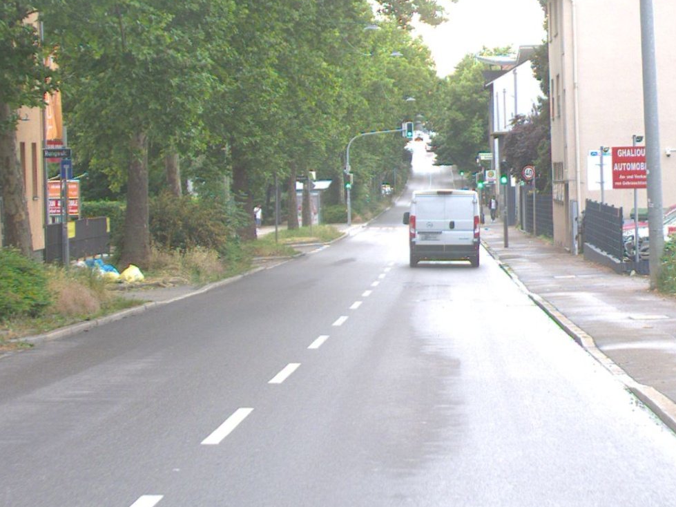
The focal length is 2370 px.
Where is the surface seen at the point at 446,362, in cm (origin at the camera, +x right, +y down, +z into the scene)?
(114, 114, 2501)

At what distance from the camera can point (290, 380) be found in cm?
2202

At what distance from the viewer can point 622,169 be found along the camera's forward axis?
70.2m

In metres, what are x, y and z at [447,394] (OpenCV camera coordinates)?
(0.94, 1.20, 20.29)

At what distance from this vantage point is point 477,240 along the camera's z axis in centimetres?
6727

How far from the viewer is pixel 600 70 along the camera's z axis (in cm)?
7732

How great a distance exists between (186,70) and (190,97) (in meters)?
0.56

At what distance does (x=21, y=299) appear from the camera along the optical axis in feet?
96.8

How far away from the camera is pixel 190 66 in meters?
47.7

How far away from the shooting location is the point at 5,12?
106 feet

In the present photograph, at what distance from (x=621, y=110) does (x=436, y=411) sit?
2348 inches

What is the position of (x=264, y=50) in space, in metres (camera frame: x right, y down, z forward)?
(-1.76, -4.81, 56.56)

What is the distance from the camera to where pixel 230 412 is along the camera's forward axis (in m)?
18.5

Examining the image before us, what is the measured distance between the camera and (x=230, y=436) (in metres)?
16.5
